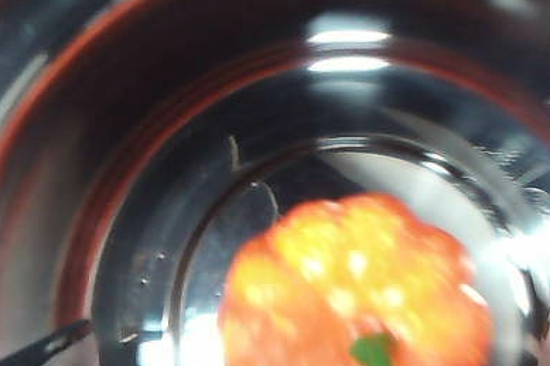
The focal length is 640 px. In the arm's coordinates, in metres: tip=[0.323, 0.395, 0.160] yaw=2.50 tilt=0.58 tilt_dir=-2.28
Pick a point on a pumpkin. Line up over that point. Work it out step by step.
Pumpkin: pixel (352, 329)
Going straight down, the gripper lands at: (314, 339)
Offset right in the image ≈ 0.010 m
Offset up in the image ≈ 0.002 m
Image right, in the arm's axes = (cos(yaw), sin(yaw)) = (cos(2.50), sin(2.50)) = (-0.801, 0.598)
Image up, in the arm's axes = (-sin(yaw), cos(yaw)) = (-0.598, -0.801)
Move = offset right × image right + offset up × image up = 0.010 × (-0.801, 0.598) + 0.002 × (-0.598, -0.801) = (-0.009, 0.004) m
Goal = tip + move = (0.323, 0.395) + (-0.009, 0.004) = (0.314, 0.399) m
Length of the move = √((-0.009)² + 0.004²) = 0.010 m
Lined up before the move (within 0.02 m)? 0.010 < 0.02, so yes
